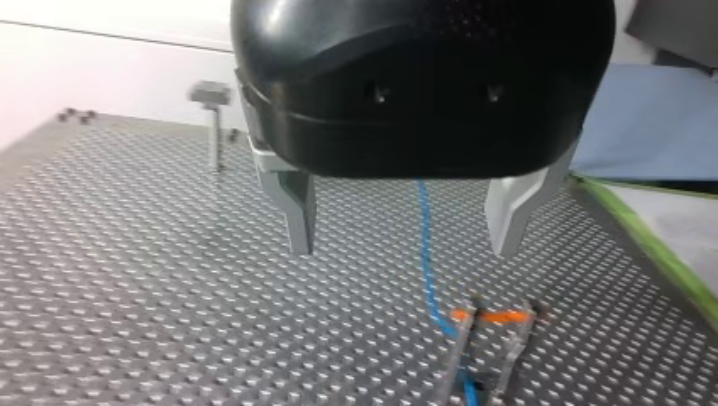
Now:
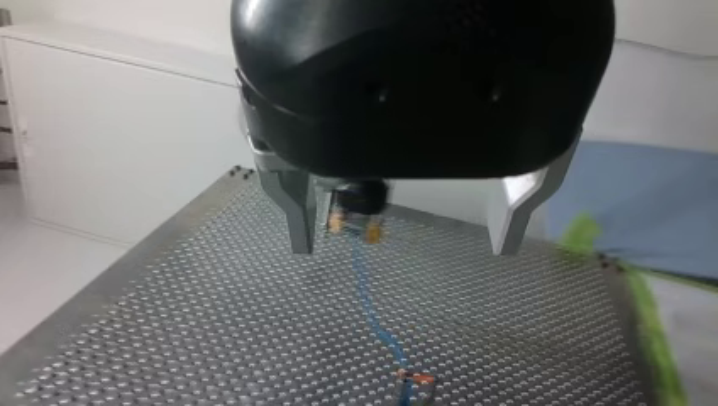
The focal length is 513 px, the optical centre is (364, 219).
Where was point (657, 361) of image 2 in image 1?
[672, 271]
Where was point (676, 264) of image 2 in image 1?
[633, 171]
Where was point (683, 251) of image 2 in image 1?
[635, 157]
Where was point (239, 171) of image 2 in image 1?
[73, 115]
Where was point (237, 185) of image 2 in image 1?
[73, 131]
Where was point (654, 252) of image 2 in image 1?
[607, 162]
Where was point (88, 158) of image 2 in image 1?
out of view
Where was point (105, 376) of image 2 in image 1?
out of view
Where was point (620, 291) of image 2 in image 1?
[593, 204]
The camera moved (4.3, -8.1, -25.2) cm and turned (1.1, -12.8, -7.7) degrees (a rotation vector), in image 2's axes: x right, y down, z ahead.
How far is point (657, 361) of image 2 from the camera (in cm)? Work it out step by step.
Match in image 1: (672, 271)
Lens distortion: small
Corrected for the turn = (672, 271) rotated by (-1.1, 12.8, 7.7) degrees = (843, 349)
Shift in x = 843 − 657 = 186 px
Pixels from centre = 843 − 364 = 479 px
Depth = (focal length × move right − pixels from centre × move ahead) / shift = (513 × 4.3 − 479 × (-25.2)) / 186 = (2205.9 − (-12070.8)) / 186 = 14276.7 / 186 = 76.8 cm
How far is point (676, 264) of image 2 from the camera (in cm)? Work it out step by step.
Match in image 1: (633, 171)
Lens distortion: small
Corrected for the turn = (633, 171) rotated by (-1.1, 12.8, 7.7) degrees = (805, 225)
Shift in x = 805 − 676 = 129 px
Pixels from centre = 805 − 364 = 441 px
Depth = (focal length × move right − pixels from centre × move ahead) / shift = (513 × 4.3 − 441 × (-25.2)) / 129 = (2205.9 − (-11113.2)) / 129 = 13319.1 / 129 = 103.2 cm
